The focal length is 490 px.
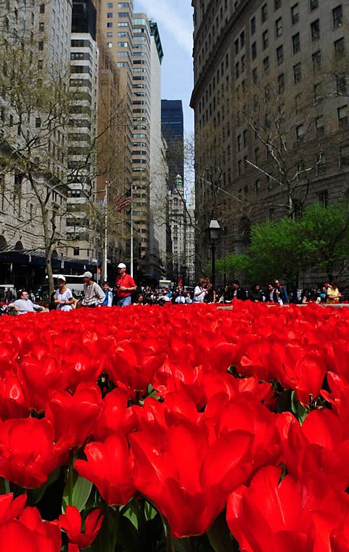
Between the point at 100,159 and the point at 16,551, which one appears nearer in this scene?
the point at 16,551

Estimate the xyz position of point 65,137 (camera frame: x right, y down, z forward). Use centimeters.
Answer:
(-668, -846, 3009)

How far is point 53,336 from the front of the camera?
8.84 ft

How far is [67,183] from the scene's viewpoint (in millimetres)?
28535

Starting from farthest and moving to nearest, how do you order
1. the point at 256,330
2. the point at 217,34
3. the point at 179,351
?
the point at 217,34 → the point at 256,330 → the point at 179,351

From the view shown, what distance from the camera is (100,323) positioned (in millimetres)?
3826

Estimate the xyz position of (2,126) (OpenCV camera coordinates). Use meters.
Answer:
(-7.84, -6.80, 22.29)

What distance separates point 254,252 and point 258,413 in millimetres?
32115

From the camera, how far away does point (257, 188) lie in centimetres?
5072

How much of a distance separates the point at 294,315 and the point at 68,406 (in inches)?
125

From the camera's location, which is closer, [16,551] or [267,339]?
[16,551]

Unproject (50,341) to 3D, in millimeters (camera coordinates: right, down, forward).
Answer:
(-615, 323, 2437)

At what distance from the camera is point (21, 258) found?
39.0 m

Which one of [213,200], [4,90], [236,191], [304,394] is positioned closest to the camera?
[304,394]

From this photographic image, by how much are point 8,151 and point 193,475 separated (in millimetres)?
32862

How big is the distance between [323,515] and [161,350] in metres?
1.31

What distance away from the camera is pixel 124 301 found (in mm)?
13187

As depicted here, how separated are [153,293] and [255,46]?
96.5 feet

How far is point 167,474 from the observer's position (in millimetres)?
706

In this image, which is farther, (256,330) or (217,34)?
(217,34)

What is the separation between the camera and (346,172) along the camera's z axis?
38752mm

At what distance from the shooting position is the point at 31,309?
13.7 meters

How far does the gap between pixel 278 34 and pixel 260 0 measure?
6615mm
